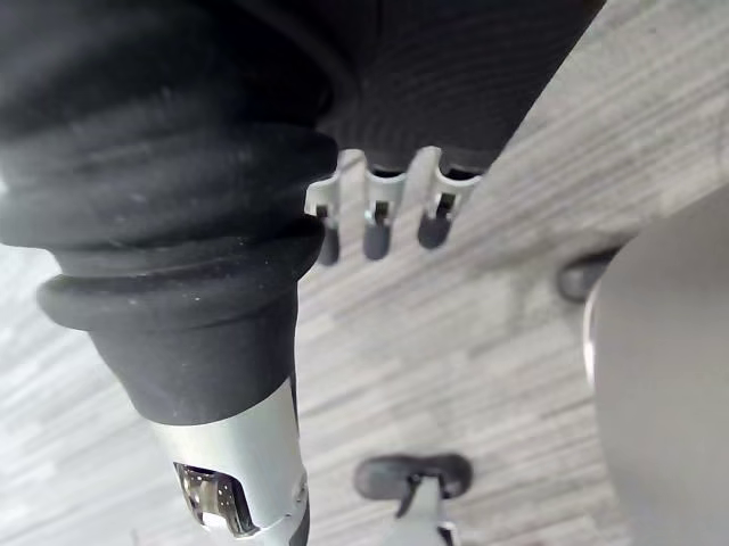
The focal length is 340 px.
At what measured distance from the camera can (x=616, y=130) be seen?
0.477 metres

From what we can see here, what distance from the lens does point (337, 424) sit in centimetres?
59.7

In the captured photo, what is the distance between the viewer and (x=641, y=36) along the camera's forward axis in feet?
1.527

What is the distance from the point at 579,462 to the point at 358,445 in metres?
0.331

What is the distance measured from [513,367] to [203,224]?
552mm

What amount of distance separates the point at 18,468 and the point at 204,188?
4.104ft

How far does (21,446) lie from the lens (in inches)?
33.41

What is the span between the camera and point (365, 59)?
0.060 meters

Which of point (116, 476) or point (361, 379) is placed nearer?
point (361, 379)

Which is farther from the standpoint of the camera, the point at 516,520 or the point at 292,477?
the point at 516,520

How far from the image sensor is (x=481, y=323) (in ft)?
1.740

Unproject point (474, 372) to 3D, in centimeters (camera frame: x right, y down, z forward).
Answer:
(18.5, 13.3, 53.4)

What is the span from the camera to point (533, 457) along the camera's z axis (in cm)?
51.2

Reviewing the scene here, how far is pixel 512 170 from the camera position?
51.6cm

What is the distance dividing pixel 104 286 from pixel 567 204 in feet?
1.883

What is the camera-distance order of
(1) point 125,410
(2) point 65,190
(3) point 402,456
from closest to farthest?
(2) point 65,190 < (3) point 402,456 < (1) point 125,410

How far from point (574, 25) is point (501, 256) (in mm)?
475

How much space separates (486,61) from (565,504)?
62.7cm

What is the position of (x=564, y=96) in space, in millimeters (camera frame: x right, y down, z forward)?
(303, -276, 495)

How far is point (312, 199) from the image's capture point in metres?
0.146

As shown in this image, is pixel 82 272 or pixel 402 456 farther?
pixel 402 456

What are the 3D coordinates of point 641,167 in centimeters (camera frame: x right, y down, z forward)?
(39.4, -16.4, 46.9)

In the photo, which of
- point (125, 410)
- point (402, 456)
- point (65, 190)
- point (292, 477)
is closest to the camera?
point (65, 190)
